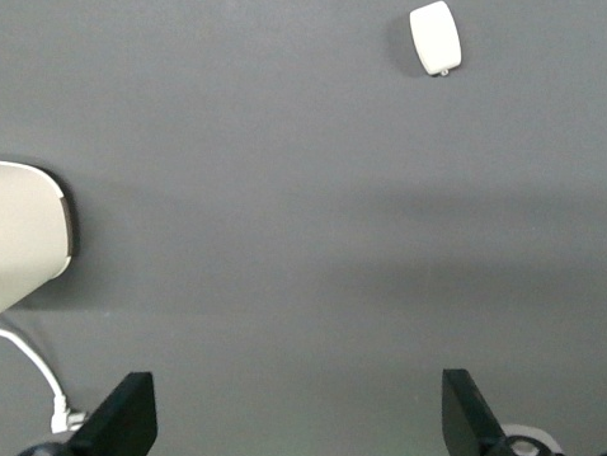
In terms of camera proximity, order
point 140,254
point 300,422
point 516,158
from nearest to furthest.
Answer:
point 516,158, point 140,254, point 300,422

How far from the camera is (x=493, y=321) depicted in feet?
1.839

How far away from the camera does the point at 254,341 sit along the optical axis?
60.0 cm

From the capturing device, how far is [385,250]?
1.794ft

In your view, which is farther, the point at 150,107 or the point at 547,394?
the point at 547,394

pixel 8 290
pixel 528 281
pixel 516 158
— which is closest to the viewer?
pixel 8 290

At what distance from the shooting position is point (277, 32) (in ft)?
1.595

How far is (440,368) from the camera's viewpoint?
23.10 inches

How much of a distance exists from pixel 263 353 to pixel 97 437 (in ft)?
1.626

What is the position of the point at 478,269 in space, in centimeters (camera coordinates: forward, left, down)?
(54.3, -19.6, 4.7)

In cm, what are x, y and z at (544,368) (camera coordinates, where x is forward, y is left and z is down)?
(57.3, -28.8, 16.8)

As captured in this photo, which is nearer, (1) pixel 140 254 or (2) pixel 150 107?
(2) pixel 150 107

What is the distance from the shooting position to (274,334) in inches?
23.41

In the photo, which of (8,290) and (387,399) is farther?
(387,399)

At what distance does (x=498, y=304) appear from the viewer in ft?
1.814

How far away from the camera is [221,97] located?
0.512 meters

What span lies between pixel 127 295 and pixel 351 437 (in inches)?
13.00

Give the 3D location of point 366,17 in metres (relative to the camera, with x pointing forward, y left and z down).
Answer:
(0.473, -0.062, -0.207)

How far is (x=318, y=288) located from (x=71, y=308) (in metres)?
0.300

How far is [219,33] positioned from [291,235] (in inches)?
8.79

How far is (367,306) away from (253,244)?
150 millimetres

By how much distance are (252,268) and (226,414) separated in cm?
20.7

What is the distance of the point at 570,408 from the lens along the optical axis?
587mm
